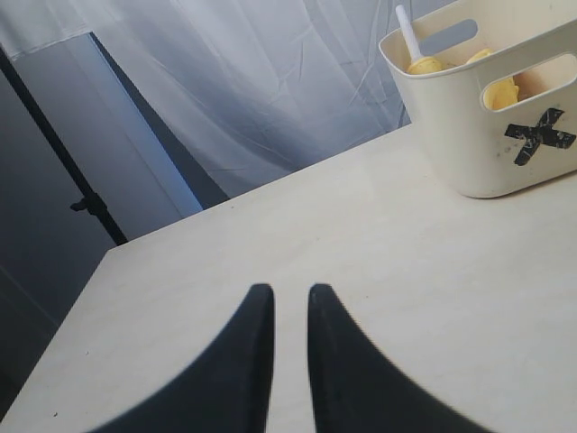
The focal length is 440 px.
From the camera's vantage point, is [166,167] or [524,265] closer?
[524,265]

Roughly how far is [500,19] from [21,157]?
93.7 centimetres

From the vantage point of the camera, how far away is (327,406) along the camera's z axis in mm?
77

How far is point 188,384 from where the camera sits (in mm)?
71

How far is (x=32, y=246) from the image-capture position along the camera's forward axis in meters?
1.09

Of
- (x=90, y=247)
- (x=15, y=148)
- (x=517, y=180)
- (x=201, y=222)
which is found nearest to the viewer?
(x=517, y=180)

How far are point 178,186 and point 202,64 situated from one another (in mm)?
372

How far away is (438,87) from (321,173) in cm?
29.7

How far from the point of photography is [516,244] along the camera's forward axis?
38.3 cm

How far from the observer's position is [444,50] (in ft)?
1.94

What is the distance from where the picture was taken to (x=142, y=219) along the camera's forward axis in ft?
3.72

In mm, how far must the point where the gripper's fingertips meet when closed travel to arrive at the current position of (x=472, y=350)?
249

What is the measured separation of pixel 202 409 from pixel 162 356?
17.27 inches

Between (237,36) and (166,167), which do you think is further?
(166,167)

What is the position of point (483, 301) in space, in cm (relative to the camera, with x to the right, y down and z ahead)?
(15.2, 8.2, 34.8)

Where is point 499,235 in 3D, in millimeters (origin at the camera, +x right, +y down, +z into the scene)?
(189, 35, 400)

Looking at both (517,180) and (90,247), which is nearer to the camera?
(517,180)

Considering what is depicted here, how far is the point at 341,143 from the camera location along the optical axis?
35.15 inches

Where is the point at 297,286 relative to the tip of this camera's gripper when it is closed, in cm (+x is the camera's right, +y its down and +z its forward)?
(0.9, 6.2, 34.3)

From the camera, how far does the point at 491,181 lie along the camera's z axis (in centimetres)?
42.8

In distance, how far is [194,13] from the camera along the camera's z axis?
0.78 m

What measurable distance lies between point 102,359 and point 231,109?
1.767 feet

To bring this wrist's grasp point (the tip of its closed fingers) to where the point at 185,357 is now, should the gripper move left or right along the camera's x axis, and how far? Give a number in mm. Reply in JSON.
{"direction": "left", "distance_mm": 104}

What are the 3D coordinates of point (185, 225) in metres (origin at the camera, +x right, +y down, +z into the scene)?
(-0.166, 0.048, 0.721)

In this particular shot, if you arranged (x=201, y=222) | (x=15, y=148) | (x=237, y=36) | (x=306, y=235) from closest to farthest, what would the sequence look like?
1. (x=306, y=235)
2. (x=201, y=222)
3. (x=237, y=36)
4. (x=15, y=148)

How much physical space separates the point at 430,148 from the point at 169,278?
0.37 meters

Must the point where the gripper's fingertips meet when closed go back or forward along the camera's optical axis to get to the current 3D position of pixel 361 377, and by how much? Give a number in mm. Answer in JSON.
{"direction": "back", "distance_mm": 45}
